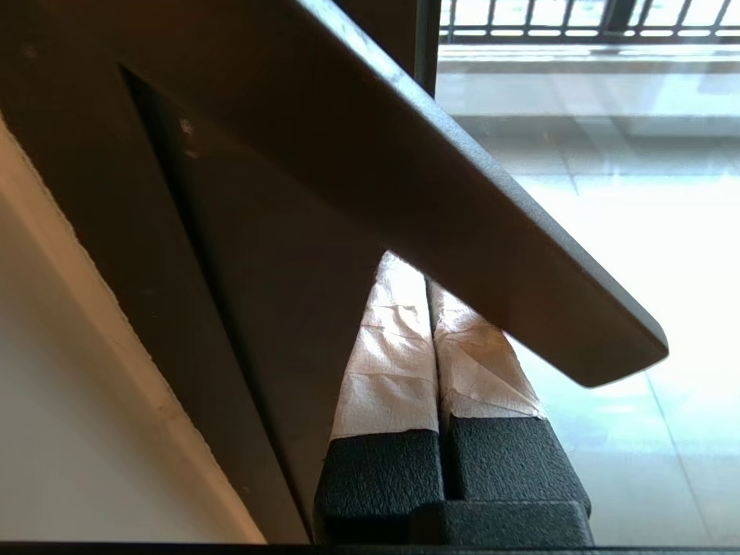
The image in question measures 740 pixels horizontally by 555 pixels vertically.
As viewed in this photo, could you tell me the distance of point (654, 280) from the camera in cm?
153.9

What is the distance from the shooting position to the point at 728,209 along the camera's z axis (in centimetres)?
176.5

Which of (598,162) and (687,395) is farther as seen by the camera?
(598,162)

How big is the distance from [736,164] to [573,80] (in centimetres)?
70.3

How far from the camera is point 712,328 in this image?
141.1 centimetres

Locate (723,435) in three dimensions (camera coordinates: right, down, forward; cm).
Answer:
(84.3, 37.6, 118.1)

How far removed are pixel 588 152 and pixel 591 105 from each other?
0.229 m

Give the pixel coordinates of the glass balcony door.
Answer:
(697,254)

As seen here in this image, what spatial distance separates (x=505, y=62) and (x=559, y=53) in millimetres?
245

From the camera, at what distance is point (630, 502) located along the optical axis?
1.066 meters

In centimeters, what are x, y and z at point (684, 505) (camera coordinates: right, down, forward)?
(67.7, 49.2, 106.7)

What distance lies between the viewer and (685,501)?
107.2 cm

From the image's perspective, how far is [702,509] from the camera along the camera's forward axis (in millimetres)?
1062

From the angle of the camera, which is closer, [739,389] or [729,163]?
[739,389]

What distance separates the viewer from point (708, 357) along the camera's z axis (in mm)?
1342

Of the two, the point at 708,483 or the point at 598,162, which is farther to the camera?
the point at 598,162

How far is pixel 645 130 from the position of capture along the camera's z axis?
6.733ft

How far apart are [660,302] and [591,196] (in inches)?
19.75
